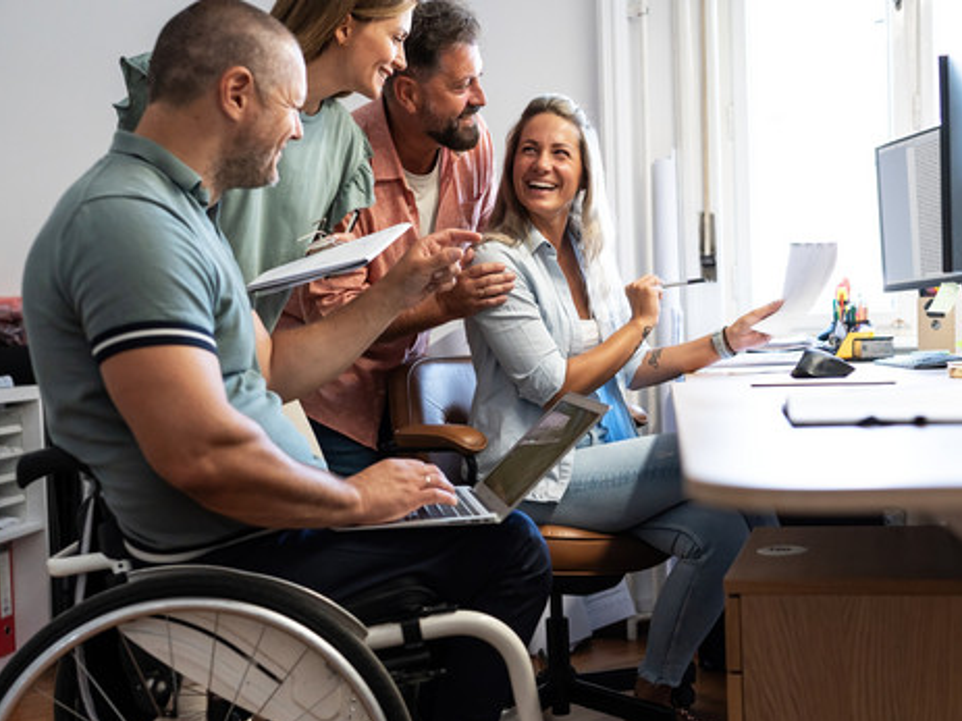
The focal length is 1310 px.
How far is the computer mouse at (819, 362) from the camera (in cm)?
204.1
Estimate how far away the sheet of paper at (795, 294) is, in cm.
245.7
